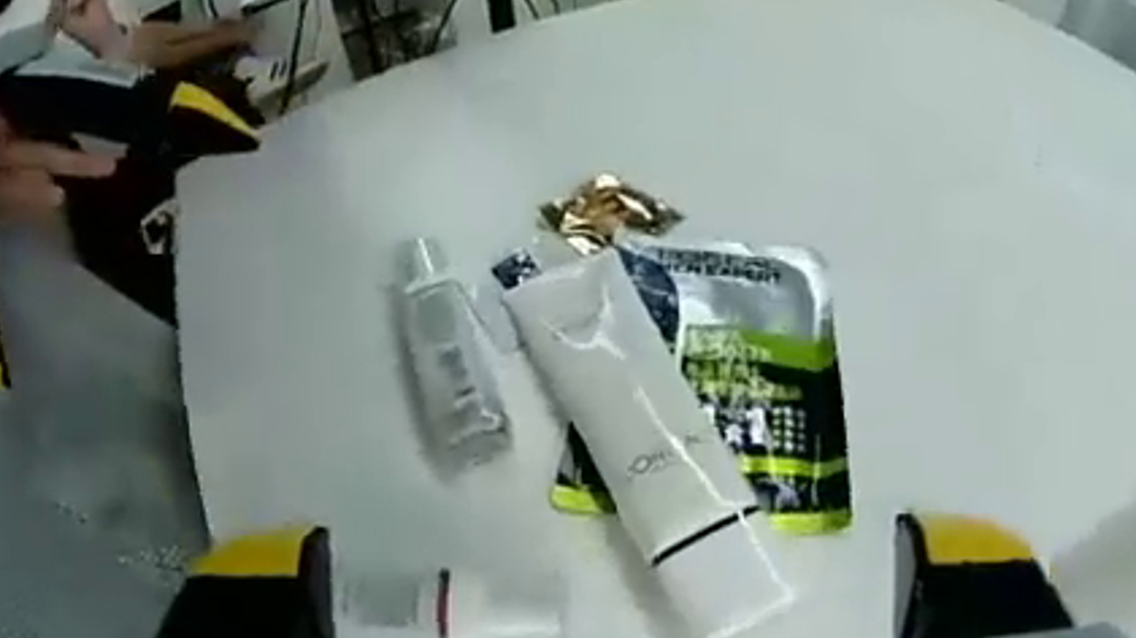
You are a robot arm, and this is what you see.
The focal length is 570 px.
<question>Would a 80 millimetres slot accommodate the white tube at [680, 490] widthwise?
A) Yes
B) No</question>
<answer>A) Yes</answer>
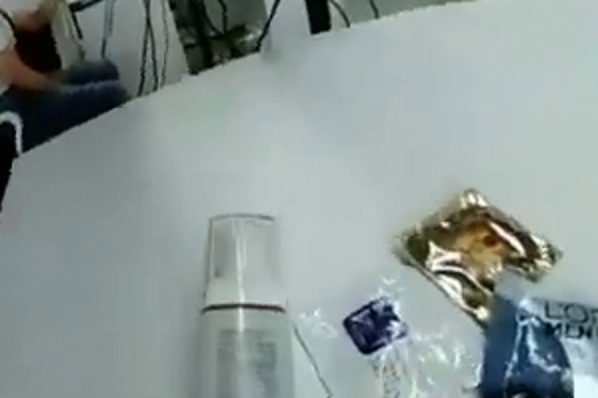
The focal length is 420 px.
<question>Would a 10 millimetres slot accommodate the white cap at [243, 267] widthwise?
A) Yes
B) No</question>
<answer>B) No</answer>
